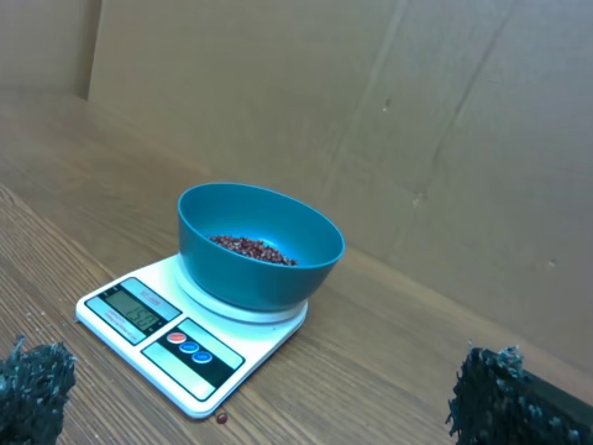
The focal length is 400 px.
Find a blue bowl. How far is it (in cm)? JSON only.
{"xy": [224, 208], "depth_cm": 45.8}
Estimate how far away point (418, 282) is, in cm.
61.4
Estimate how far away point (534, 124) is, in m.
0.51
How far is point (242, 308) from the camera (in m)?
0.36
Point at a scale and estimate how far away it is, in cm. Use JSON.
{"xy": [195, 341], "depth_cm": 33.8}
